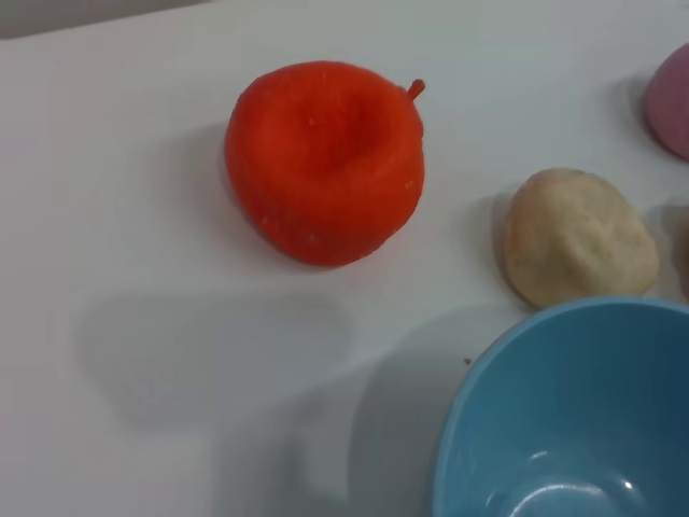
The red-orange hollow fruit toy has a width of 78 millimeters.
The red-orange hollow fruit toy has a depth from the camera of 248 millimeters.
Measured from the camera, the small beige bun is 267 millimeters away.
